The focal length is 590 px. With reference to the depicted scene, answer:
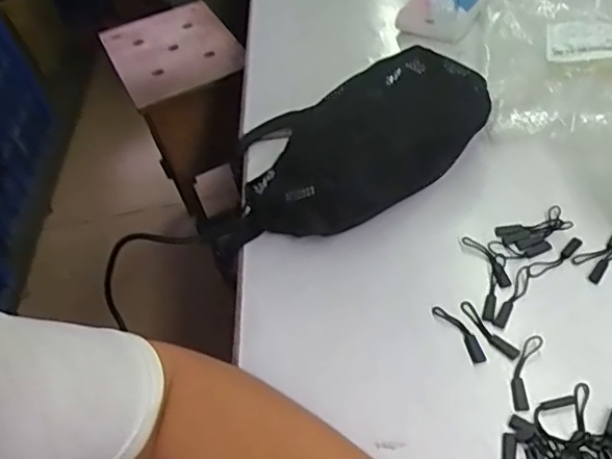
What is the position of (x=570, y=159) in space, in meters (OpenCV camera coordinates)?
(0.255, -0.067, 0.540)

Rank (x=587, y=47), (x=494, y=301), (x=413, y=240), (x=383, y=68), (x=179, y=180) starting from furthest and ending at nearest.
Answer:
(x=179, y=180) → (x=587, y=47) → (x=383, y=68) → (x=413, y=240) → (x=494, y=301)

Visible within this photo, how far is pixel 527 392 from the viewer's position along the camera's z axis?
410mm

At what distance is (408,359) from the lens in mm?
449

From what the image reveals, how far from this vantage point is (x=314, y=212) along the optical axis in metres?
0.52

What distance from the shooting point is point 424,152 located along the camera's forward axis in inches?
20.50

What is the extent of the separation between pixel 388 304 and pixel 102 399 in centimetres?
23.3

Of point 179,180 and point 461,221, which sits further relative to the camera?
point 179,180

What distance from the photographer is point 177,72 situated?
1.26 metres

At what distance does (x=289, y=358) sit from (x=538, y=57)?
1.463 feet

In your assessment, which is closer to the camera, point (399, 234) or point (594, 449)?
point (594, 449)

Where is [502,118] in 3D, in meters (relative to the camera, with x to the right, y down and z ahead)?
(0.198, -0.113, 0.574)

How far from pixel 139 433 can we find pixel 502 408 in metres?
0.24

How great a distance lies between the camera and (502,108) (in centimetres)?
58.6

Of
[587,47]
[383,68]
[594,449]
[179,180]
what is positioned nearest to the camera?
[594,449]

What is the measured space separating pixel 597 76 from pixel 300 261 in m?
0.37

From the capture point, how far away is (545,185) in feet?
1.75

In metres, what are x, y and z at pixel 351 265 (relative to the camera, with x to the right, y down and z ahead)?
(0.040, 0.032, 0.517)

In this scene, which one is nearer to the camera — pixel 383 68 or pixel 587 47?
pixel 383 68

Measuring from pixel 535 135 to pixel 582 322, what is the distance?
0.20 m

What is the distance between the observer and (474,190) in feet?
1.76

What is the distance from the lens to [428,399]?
16.68 inches

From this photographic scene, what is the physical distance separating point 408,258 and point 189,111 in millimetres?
789
